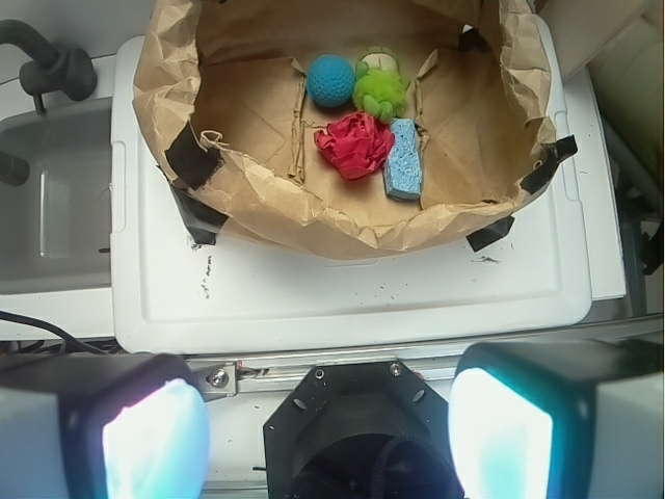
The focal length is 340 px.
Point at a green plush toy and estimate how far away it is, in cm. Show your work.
Position in the image: (379, 93)
Edges: (356, 79), (406, 90)
Apparent span = √((406 - 356)² + (90 - 79)²) = 51 px
Actual span ≈ 4.1 cm
Depth = focal length × actual span / apparent span = 340 × 4.1 / 51 = 27.3 cm
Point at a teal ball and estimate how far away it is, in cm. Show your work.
Position in the image: (330, 77)
Edges: (330, 55), (330, 106)
Apparent span = 106 - 55 = 51 px
Actual span ≈ 3.9 cm
Depth = focal length × actual span / apparent span = 340 × 3.9 / 51 = 26.0 cm
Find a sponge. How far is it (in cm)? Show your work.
Position in the image: (402, 174)
Edges: (402, 119), (402, 200)
Apparent span = 200 - 119 = 81 px
Actual span ≈ 6.7 cm
Depth = focal length × actual span / apparent span = 340 × 6.7 / 81 = 28.1 cm
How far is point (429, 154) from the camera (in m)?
0.29
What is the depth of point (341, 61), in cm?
27.2
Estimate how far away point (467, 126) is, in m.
0.29
